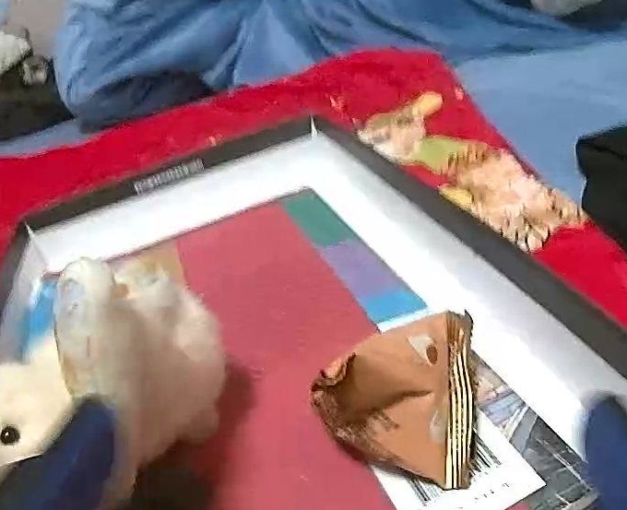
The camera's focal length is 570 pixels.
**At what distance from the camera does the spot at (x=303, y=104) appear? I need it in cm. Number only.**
55.5

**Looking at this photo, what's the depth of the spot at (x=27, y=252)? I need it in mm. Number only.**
319

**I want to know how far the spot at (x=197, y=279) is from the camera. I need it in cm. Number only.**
28.3

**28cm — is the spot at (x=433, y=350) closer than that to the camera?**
Yes

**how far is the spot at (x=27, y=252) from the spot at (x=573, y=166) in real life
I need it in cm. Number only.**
34.6

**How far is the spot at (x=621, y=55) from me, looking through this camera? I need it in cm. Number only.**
53.3

